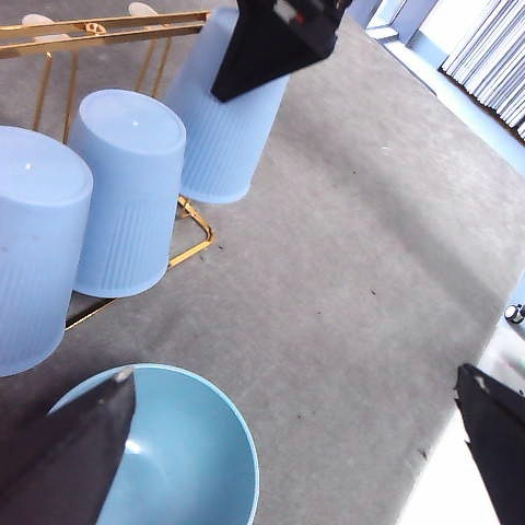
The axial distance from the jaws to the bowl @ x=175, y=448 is 14.8 cm.
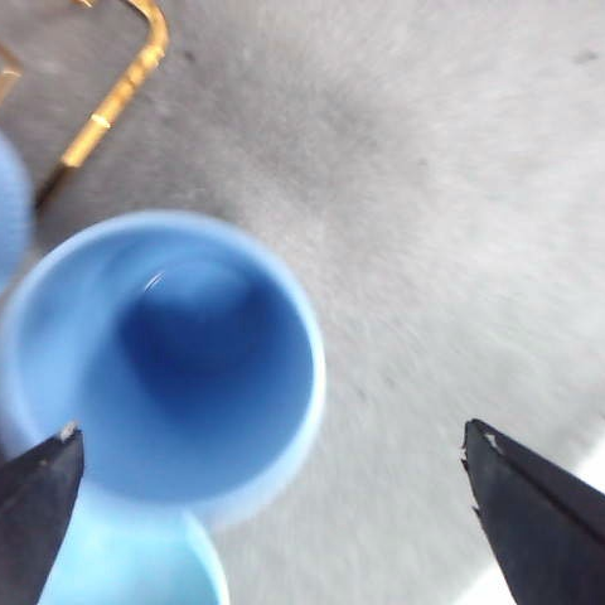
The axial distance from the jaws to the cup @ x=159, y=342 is 12.4 cm.
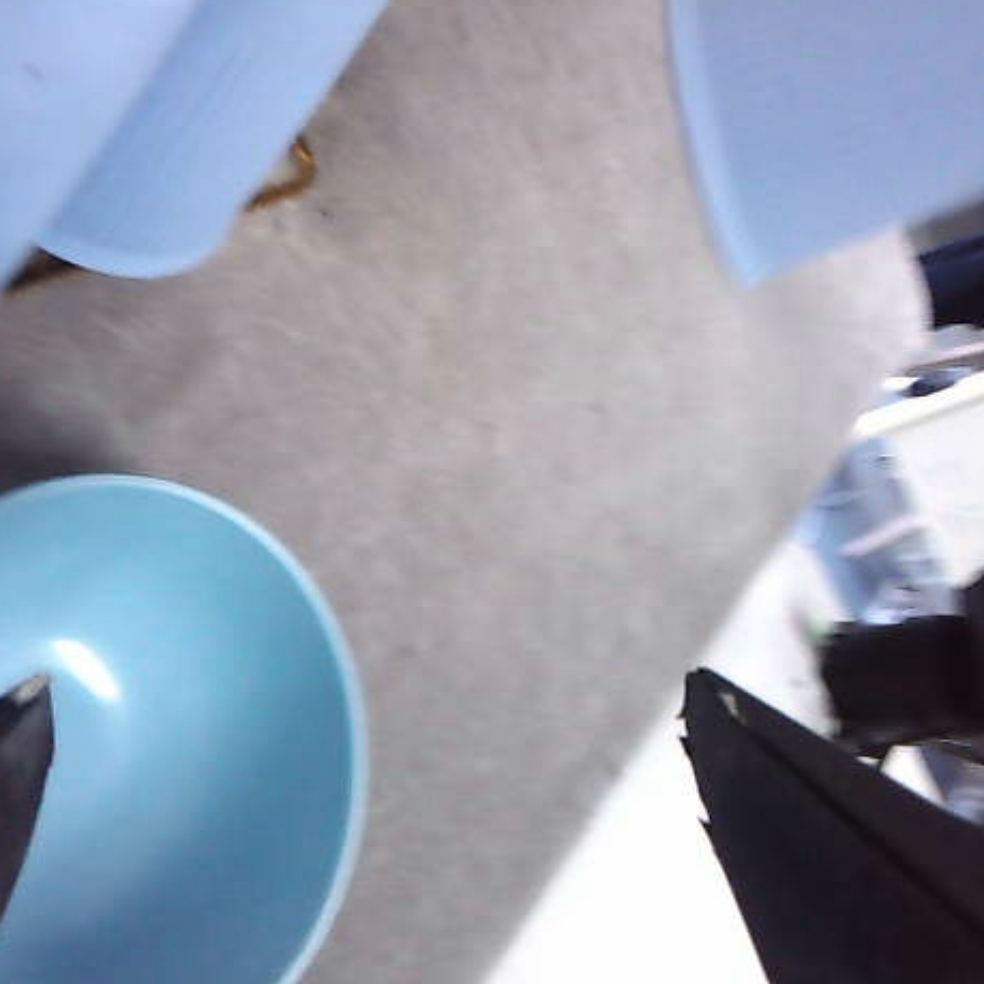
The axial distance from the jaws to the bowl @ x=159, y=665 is 11.5 cm.
